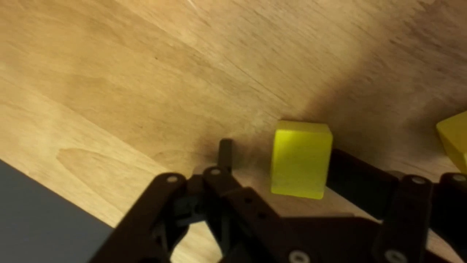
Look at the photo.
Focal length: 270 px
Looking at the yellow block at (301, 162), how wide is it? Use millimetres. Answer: Just about 29 millimetres.
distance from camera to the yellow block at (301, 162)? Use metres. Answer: Its depth is about 0.137 metres.
